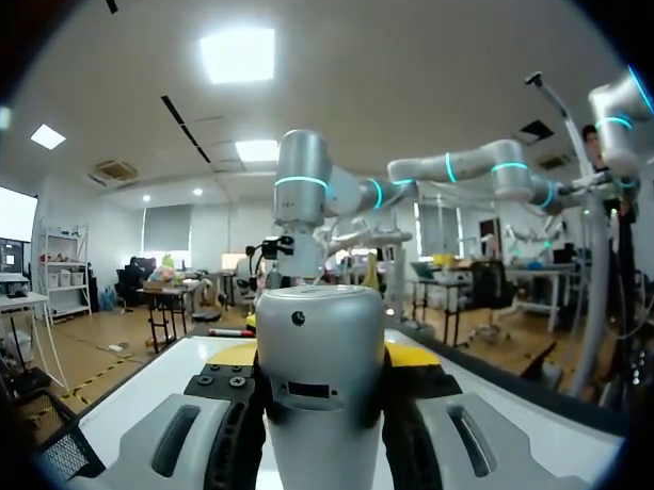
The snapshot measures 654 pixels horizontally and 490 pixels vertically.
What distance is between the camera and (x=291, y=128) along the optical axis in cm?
259.5

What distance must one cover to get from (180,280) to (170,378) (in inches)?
79.38

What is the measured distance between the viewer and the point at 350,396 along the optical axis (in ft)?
0.220

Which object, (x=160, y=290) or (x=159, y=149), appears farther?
(x=159, y=149)

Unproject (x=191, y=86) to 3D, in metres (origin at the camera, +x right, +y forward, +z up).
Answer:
(-1.308, 1.488, 1.544)

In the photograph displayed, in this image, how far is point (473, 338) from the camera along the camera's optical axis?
208.6 cm

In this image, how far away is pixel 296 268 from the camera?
0.403m

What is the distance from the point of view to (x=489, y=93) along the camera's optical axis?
5.056ft

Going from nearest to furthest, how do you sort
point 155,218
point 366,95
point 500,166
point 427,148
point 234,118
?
point 500,166 < point 366,95 < point 234,118 < point 427,148 < point 155,218

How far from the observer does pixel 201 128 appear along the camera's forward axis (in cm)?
223.4

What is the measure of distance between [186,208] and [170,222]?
0.500 meters

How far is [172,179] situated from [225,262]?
6.766 ft

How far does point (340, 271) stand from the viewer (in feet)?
15.437

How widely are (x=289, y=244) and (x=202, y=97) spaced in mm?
2349

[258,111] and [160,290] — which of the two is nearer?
[160,290]

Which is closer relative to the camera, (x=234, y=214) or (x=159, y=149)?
(x=159, y=149)

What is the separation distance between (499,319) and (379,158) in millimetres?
3194

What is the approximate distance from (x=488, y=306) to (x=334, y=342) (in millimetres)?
2809

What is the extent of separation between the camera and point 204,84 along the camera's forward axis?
1522mm

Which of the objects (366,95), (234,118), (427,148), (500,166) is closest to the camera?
(500,166)

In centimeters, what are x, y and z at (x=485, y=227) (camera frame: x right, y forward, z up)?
(380.5, 444.7, 44.1)

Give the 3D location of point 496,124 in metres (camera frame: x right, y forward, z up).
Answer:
(2.241, 2.039, 1.622)

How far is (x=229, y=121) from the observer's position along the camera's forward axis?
2.252 meters
